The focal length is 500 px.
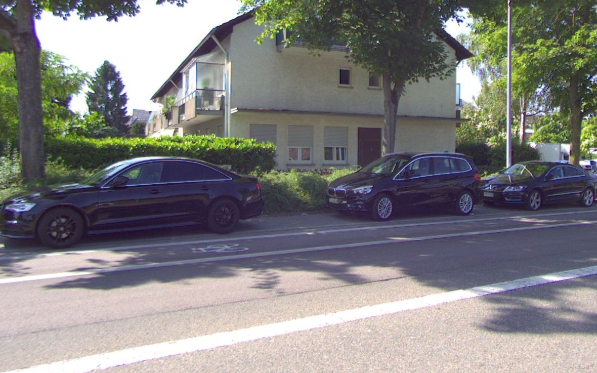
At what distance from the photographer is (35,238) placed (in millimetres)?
8778

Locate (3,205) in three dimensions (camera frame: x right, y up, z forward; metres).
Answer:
(-5.94, -0.35, 10.16)

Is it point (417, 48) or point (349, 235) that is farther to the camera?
point (417, 48)

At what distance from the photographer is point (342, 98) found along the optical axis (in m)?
23.6

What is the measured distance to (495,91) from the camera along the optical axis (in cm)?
3135

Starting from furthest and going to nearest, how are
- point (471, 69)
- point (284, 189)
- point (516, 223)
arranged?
point (471, 69), point (284, 189), point (516, 223)

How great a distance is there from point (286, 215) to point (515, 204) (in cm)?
762

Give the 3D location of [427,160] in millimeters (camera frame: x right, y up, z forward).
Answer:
(3385, 652, 12994)

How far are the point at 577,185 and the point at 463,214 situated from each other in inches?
225

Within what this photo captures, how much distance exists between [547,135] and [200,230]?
59.6 m

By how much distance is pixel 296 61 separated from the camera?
2256 cm

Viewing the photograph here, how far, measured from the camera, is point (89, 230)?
31.5 feet

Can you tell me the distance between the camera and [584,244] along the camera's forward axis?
7948 mm

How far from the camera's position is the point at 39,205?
8320 millimetres

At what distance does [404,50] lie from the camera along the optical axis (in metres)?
14.4

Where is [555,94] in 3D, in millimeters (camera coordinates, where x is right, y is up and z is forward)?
(12040, 4131, 23008)

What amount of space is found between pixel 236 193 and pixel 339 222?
2.37 metres

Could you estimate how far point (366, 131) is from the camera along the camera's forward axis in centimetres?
2413

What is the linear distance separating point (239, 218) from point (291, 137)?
13.2 metres

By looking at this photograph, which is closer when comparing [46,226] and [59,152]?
[46,226]

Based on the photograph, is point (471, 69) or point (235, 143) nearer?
point (235, 143)

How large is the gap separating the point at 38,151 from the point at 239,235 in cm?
525

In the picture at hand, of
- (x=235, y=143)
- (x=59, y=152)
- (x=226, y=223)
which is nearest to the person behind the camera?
(x=226, y=223)
